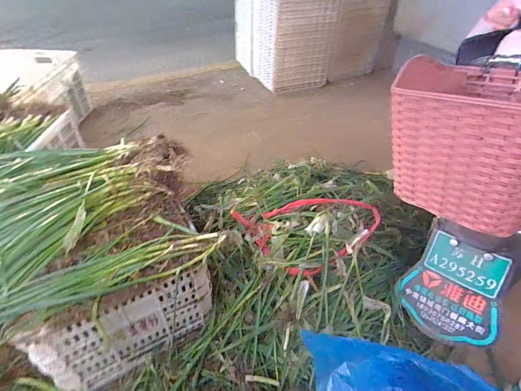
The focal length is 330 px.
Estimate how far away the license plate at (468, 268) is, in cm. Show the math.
Endpoints: (425, 250), (504, 282)
Physical span ≈ 19.0 cm
Span in the image = √((504 − 425)² + (282 − 250)²) = 85 px
Distance = focal length × physical span ÷ span in the image = 330 × 19.0 ÷ 85 = 73.8 cm
